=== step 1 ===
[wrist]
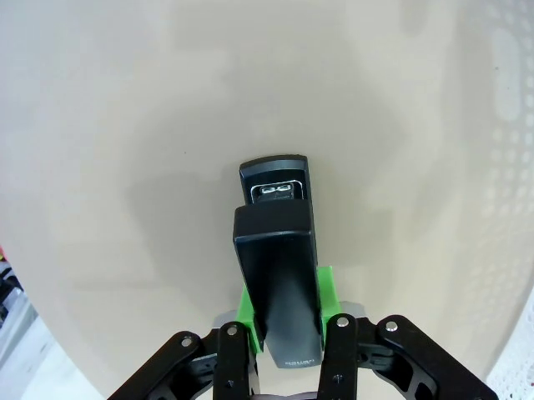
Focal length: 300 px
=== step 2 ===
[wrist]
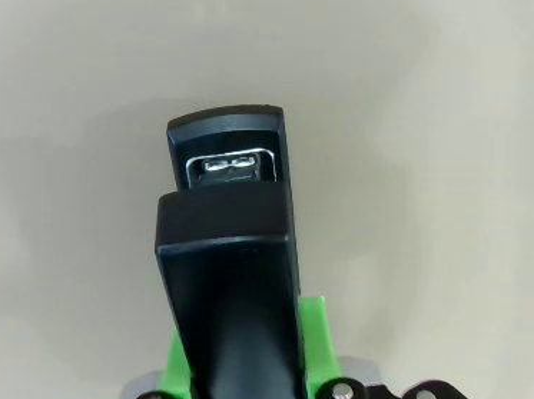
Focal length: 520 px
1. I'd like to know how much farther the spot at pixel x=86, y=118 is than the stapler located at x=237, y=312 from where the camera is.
approx. 5.1 centimeters
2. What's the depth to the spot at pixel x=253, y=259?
approx. 10.1 centimeters
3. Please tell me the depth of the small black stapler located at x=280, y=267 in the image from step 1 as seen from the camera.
approx. 10.5 centimeters
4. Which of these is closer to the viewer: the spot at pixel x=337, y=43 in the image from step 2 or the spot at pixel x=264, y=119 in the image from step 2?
the spot at pixel x=264, y=119 in the image from step 2
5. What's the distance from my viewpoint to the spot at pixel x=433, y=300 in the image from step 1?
approx. 18.6 centimeters
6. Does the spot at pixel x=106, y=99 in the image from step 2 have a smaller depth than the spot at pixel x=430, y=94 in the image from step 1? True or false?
false
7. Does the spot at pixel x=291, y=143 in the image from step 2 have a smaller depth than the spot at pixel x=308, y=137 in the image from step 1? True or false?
false
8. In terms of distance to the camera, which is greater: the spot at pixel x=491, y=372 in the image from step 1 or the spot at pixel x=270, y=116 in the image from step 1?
the spot at pixel x=491, y=372 in the image from step 1
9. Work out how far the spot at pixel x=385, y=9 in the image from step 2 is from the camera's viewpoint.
approx. 15.1 centimeters
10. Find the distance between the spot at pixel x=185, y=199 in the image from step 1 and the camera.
approx. 15.5 centimeters
